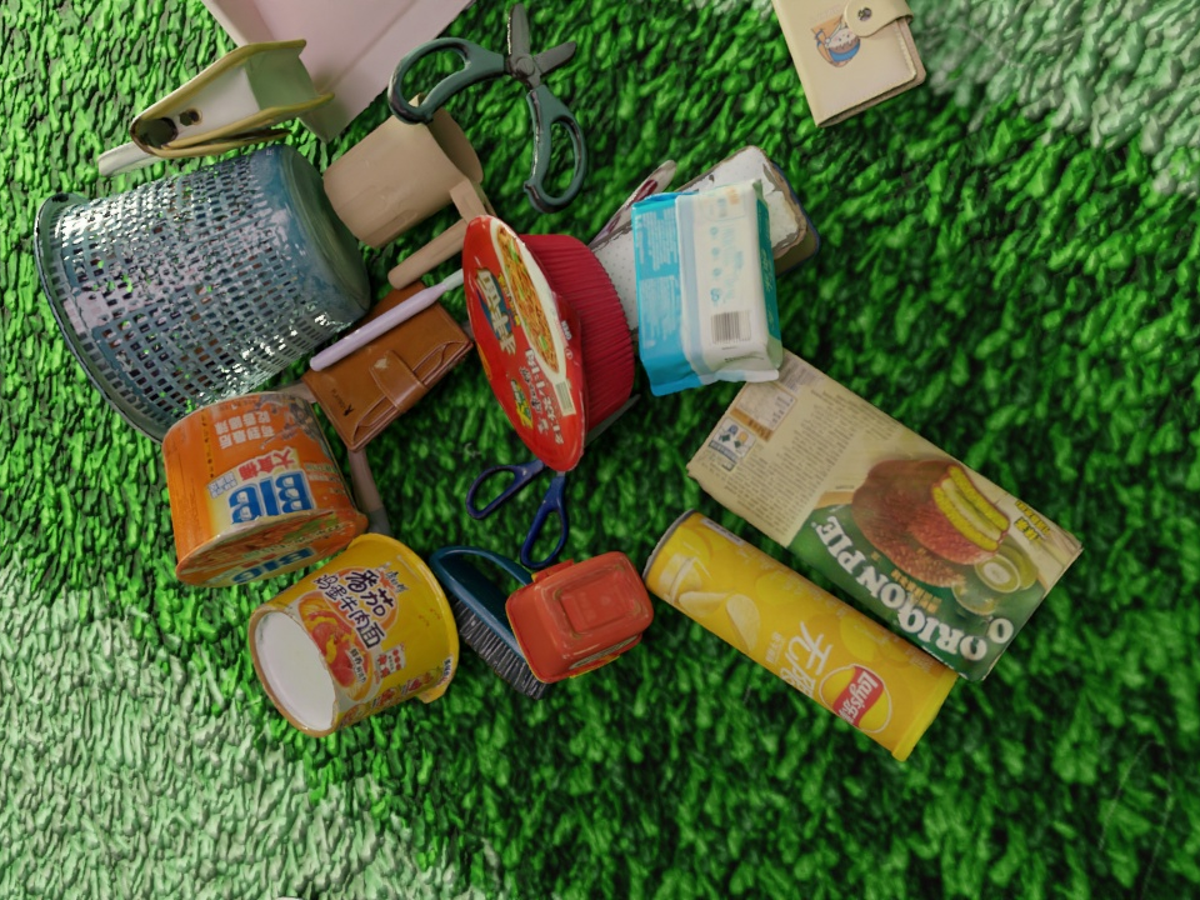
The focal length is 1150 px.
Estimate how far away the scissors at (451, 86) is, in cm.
88.3
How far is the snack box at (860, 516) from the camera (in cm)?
78.0
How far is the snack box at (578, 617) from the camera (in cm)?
82.5
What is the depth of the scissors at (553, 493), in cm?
90.0
